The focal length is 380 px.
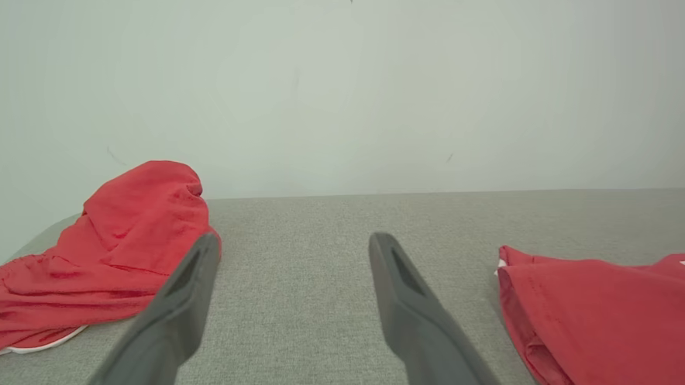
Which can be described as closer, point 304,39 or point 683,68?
point 304,39

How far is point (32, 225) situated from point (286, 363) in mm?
682

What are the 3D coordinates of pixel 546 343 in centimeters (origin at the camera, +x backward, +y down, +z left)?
(-24.1, 9.5, -12.8)

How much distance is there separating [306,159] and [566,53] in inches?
17.77

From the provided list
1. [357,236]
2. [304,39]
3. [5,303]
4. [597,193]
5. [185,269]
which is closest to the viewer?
[185,269]

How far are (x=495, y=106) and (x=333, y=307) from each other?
0.53 metres

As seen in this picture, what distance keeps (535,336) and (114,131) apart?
2.141ft

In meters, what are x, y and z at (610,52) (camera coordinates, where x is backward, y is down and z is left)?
(-0.681, -0.225, -0.431)

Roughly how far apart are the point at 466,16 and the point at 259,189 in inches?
16.83

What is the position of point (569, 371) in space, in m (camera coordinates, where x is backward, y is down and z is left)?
(-0.220, 0.103, -0.131)

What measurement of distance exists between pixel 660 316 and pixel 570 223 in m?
0.19

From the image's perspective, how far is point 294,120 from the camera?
0.64 meters

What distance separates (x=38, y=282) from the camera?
0.845ft

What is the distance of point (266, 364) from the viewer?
23.4cm

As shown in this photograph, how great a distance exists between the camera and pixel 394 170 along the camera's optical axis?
0.69 m

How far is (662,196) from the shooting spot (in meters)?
0.54

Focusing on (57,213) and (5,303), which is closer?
(5,303)

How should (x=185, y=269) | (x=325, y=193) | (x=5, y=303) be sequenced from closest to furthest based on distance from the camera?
1. (x=185, y=269)
2. (x=5, y=303)
3. (x=325, y=193)

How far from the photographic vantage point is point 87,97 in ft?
1.91

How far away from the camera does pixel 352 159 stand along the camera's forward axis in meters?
0.68

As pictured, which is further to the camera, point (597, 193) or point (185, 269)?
point (597, 193)

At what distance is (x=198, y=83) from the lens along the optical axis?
1.973ft

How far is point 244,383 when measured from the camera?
22.0cm
